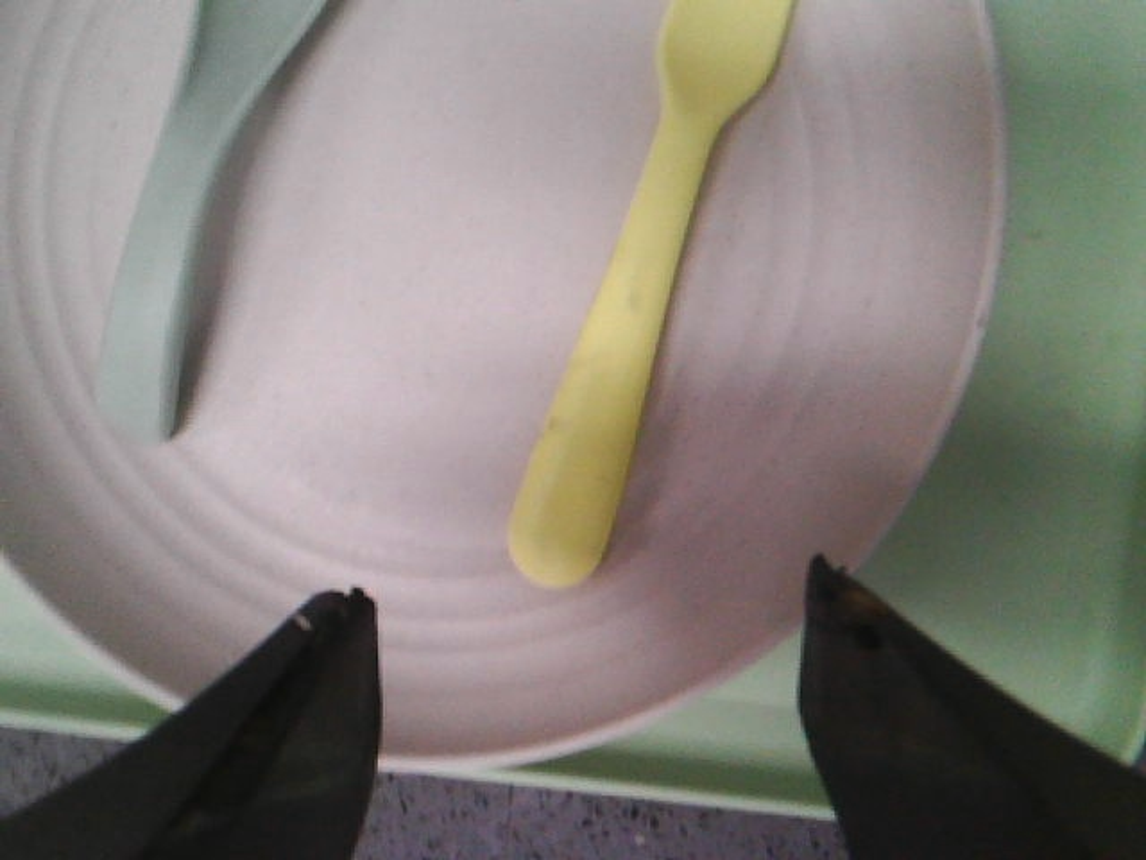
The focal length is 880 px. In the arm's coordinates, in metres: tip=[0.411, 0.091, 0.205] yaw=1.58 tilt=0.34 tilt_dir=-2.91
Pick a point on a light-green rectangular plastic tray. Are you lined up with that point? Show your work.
Light-green rectangular plastic tray: at (1016, 550)
Spot straight below the gripper: (615, 541)
Error right in the image ≈ 0.090 m
Error up in the image ≈ -0.005 m
Image right, in the arm's axes = (cos(yaw), sin(yaw)) = (cos(1.58), sin(1.58)) = (-0.009, 1.000)
Image up, in the arm's axes = (-sin(yaw), cos(yaw)) = (-1.000, -0.009)
Move = error right × image right + error up × image up = 0.090 × (-0.009, 1.000) + (-0.005) × (-1.000, -0.009) = (0.004, 0.090) m
Goal = tip + move = (0.411, 0.091) + (0.004, 0.090) = (0.415, 0.181) m
Distance to move = √(0.004² + 0.090²) = 0.090 m
Lined up (within 0.02 m)? 0.090 ≥ 0.02, so no
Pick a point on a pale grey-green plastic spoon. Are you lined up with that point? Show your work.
Pale grey-green plastic spoon: at (244, 36)
Spot straight below the gripper: (615, 541)
Error right in the image ≈ -0.079 m
Error up in the image ≈ 0.114 m
Image right, in the arm's axes = (cos(yaw), sin(yaw)) = (cos(1.58), sin(1.58)) = (-0.009, 1.000)
Image up, in the arm's axes = (-sin(yaw), cos(yaw)) = (-1.000, -0.009)
Move = error right × image right + error up × image up = -0.079 × (-0.009, 1.000) + 0.114 × (-1.000, -0.009) = (-0.113, -0.080) m
Goal = tip + move = (0.411, 0.091) + (-0.113, -0.080) = (0.298, 0.011) m
Distance to move = √((-0.113)² + (-0.080)²) = 0.138 m
Lined up (within 0.02 m)? 0.138 ≥ 0.02, so no
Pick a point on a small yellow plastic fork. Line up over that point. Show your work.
Small yellow plastic fork: at (718, 49)
Spot straight below the gripper: (615, 541)
Error right in the image ≈ 0.025 m
Error up in the image ≈ 0.107 m
Image right, in the arm's axes = (cos(yaw), sin(yaw)) = (cos(1.58), sin(1.58)) = (-0.009, 1.000)
Image up, in the arm's axes = (-sin(yaw), cos(yaw)) = (-1.000, -0.009)
Move = error right × image right + error up × image up = 0.025 × (-0.009, 1.000) + 0.107 × (-1.000, -0.009) = (-0.107, 0.024) m
Goal = tip + move = (0.411, 0.091) + (-0.107, 0.024) = (0.304, 0.115) m
Distance to move = √((-0.107)² + 0.024²) = 0.110 m
Lined up before the move (within 0.02 m)? 0.110 ≥ 0.02, so no
